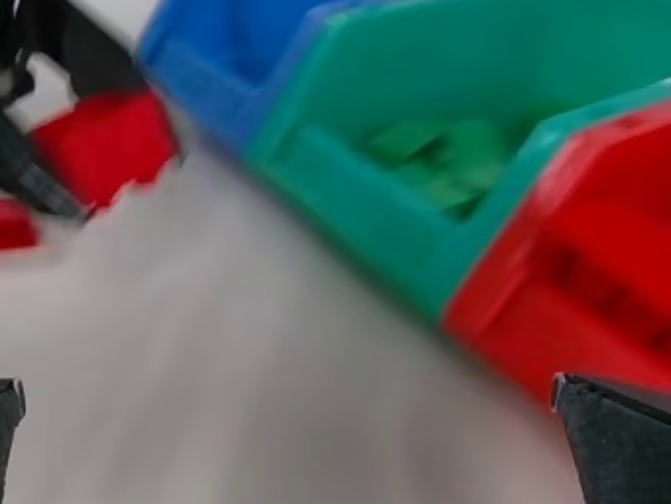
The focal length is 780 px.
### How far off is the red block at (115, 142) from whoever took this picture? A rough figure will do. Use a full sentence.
The z-distance from the camera to the red block at (115, 142) is 21cm.

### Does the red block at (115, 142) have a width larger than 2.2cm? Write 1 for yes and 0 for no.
1

